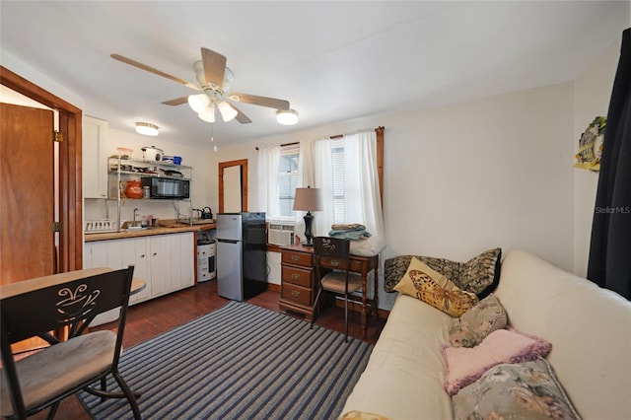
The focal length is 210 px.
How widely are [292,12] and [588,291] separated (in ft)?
6.46

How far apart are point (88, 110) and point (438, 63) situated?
11.7 feet

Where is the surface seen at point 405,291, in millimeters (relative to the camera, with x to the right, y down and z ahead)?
(830, 749, 1954)

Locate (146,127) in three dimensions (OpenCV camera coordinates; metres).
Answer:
(-2.17, -1.06, 2.73)

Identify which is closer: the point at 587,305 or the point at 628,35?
the point at 587,305

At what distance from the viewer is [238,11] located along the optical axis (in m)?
1.12

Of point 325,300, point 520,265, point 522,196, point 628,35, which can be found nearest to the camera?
point 628,35

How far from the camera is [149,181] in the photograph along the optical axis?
323 cm

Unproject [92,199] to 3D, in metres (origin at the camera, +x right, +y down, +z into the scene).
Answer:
(-3.04, -0.14, 2.89)

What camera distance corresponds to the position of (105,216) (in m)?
3.00

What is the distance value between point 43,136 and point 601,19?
4.11 meters

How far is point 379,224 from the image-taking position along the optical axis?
2453 mm

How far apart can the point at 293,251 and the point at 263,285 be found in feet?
3.76

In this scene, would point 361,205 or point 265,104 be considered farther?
point 361,205

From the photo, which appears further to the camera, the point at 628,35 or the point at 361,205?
the point at 361,205

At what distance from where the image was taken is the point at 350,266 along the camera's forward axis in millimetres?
2215

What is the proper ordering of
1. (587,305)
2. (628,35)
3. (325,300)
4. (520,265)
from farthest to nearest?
(325,300)
(520,265)
(628,35)
(587,305)

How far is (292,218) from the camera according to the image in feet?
10.4

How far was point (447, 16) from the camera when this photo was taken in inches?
45.4

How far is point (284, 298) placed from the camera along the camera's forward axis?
8.50ft

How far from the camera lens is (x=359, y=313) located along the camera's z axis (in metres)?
2.58

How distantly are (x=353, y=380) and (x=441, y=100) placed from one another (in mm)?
2611

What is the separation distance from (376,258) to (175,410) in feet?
6.40
